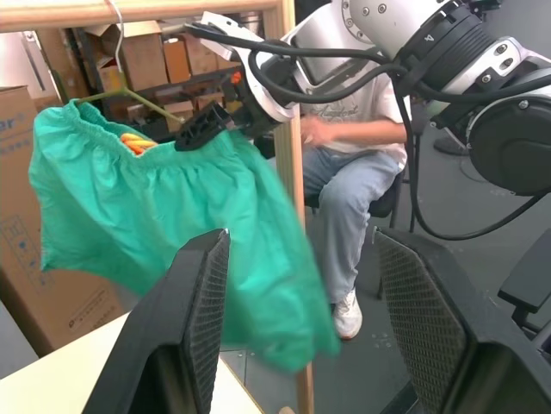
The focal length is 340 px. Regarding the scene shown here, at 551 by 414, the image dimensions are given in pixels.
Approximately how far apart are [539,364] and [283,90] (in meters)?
0.260

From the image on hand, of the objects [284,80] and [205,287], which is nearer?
[205,287]

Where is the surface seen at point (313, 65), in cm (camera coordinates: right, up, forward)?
(3.3, 12.0, 28.4)

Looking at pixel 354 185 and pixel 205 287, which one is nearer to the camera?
pixel 205 287

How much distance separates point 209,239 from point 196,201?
0.270 meters

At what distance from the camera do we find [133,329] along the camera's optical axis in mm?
63

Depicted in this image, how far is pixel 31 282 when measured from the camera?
1042mm

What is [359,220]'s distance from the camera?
3.389ft

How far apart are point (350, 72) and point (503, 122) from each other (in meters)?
0.119

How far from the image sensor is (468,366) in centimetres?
6.2

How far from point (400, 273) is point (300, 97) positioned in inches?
8.72

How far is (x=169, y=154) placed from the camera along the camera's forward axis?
0.348m

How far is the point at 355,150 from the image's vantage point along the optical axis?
115.8 cm

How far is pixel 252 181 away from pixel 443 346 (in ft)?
0.943

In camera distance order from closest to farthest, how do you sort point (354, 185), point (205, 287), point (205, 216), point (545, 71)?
1. point (205, 287)
2. point (545, 71)
3. point (205, 216)
4. point (354, 185)

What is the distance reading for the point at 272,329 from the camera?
38.2 cm

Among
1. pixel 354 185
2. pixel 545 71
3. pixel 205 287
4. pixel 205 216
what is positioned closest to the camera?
pixel 205 287

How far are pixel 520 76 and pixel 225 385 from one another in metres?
0.334

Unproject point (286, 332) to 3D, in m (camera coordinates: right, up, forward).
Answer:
(0.013, -0.144, 0.389)

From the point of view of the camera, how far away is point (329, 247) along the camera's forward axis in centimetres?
106.5

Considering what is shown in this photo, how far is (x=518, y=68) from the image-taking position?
0.763 ft

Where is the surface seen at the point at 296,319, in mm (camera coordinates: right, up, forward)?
(25, -129, 389)

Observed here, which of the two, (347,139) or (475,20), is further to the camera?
(347,139)
